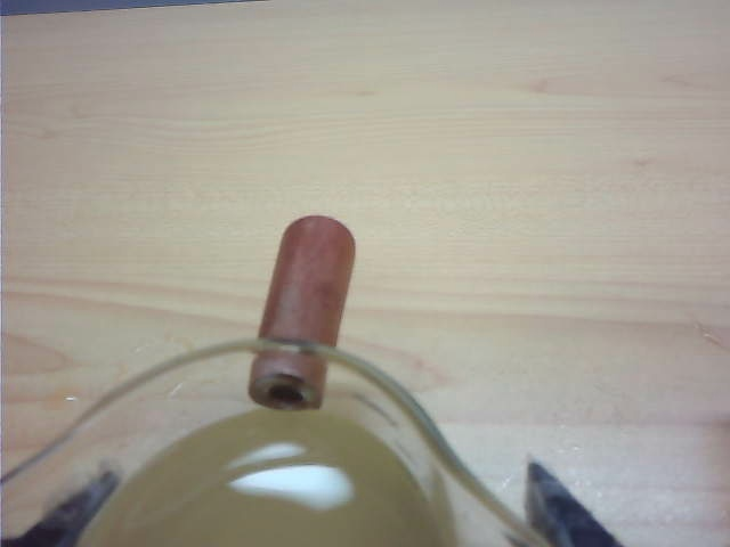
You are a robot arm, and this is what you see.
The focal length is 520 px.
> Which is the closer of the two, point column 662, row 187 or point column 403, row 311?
point column 403, row 311
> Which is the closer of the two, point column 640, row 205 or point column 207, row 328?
point column 207, row 328
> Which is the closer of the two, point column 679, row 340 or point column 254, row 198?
point column 679, row 340
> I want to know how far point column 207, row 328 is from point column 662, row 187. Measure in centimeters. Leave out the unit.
17.9
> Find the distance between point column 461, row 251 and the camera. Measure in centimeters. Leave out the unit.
18.4
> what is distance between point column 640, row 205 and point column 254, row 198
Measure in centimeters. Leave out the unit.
15.2
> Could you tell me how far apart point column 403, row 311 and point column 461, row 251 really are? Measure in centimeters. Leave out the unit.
3.6
